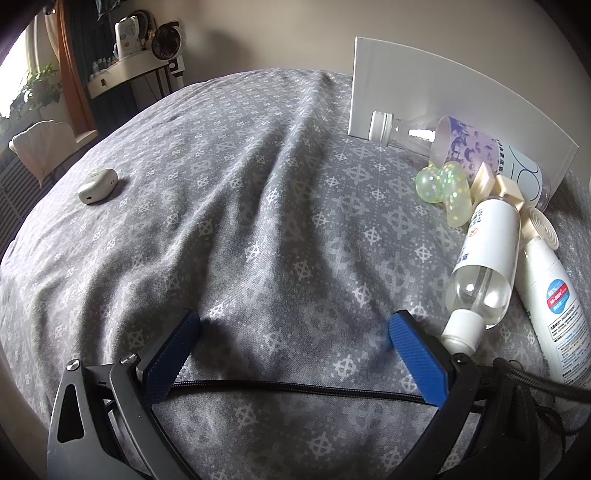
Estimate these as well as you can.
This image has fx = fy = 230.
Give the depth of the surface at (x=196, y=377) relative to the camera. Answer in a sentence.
The range from the camera to the surface at (x=196, y=377) is 3.8 inches.
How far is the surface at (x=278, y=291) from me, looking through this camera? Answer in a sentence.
The distance from the camera to the surface at (x=278, y=291) is 5.0 inches.
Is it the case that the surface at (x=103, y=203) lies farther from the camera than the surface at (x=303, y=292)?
yes
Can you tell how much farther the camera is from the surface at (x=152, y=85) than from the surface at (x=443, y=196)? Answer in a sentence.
The extra depth of the surface at (x=152, y=85) over the surface at (x=443, y=196) is 35.4 inches.
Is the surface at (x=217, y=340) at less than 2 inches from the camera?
no
